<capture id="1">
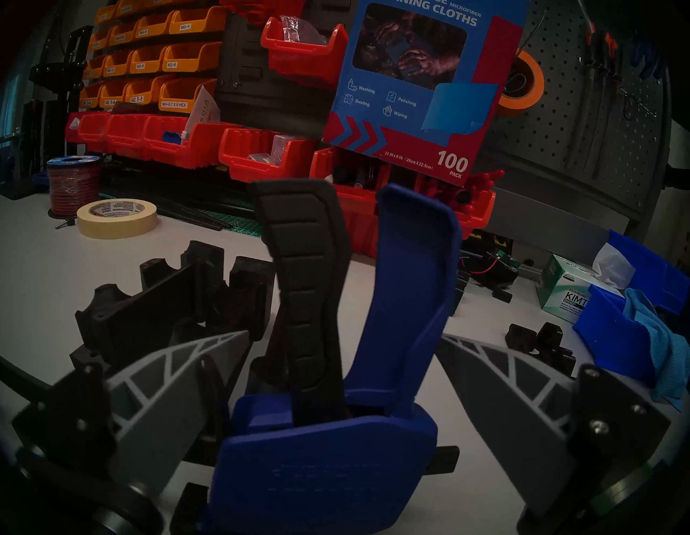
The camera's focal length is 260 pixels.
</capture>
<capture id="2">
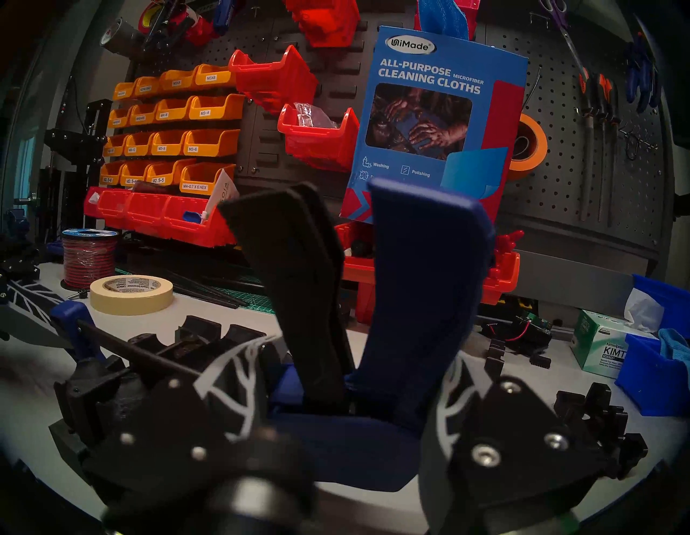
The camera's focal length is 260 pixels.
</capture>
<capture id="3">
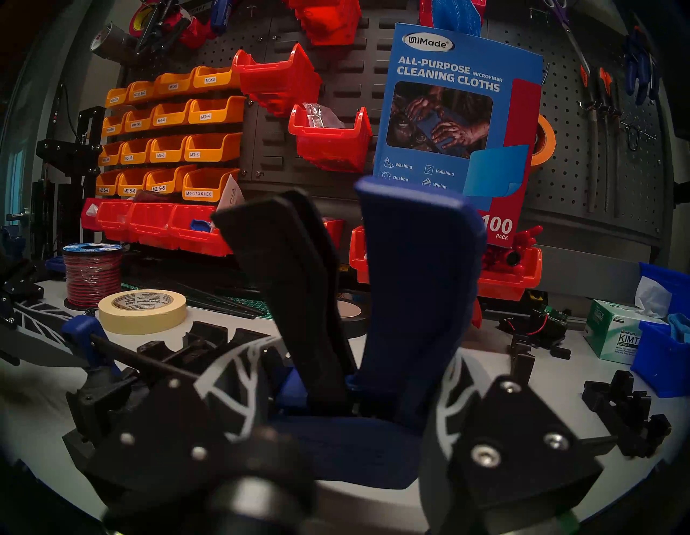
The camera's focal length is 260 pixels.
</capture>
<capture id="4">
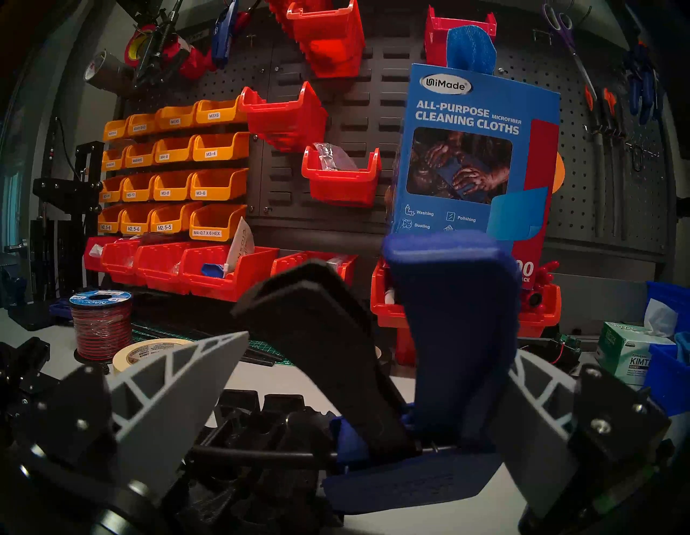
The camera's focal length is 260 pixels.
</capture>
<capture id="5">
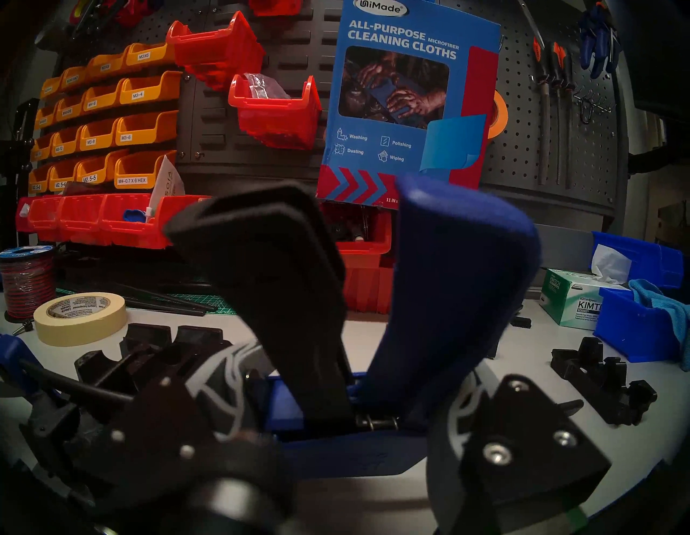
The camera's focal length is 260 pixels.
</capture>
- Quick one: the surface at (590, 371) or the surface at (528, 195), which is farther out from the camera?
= surface at (528, 195)
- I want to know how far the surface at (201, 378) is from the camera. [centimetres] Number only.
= 7.7
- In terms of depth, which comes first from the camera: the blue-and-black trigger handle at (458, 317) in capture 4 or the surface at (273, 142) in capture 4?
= blue-and-black trigger handle at (458, 317) in capture 4
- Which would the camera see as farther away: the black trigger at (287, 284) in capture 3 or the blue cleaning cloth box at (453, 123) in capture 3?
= blue cleaning cloth box
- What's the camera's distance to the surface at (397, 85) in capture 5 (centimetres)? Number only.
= 25.3
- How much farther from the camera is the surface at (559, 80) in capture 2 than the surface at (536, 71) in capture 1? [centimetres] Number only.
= 5.3
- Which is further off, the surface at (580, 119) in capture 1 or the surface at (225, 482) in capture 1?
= surface at (580, 119) in capture 1
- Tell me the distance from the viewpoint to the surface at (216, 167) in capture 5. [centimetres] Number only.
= 47.9
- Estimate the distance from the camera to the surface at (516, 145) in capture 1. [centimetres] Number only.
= 43.5
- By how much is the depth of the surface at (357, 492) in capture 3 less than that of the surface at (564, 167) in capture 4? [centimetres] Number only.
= 28.8
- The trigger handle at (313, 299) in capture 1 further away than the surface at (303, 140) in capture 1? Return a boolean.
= False
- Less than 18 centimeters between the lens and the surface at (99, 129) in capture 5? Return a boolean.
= False
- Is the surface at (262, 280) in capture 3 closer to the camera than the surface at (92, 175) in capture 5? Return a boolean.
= True
